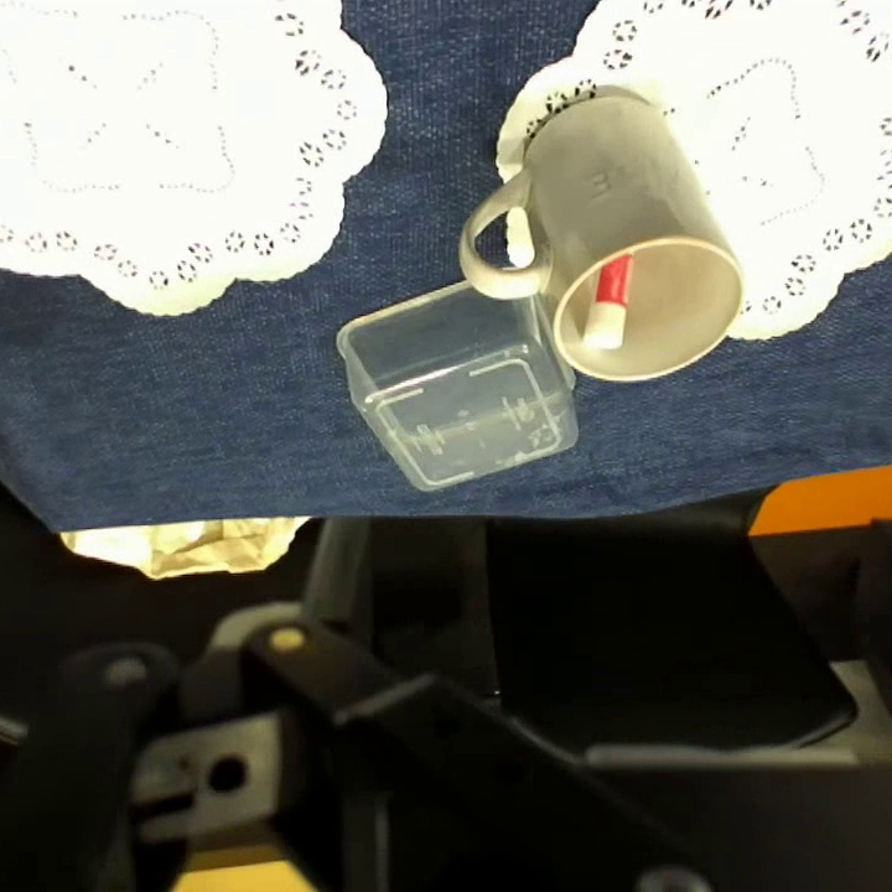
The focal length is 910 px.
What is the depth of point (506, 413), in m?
0.552
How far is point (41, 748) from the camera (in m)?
0.095
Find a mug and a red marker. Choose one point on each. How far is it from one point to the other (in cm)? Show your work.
Mug: at (607, 193), depth ≈ 40.6 cm
Red marker: at (607, 311), depth ≈ 43.0 cm
Gap in the image plane ≈ 4.9 cm
Depth gap = 43.0 - 40.6 = 2.4 cm
Distance = √(gap in the image plane² + depth gap²) = √(4.9² + 2.4²) = 5.5 cm
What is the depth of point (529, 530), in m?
1.219
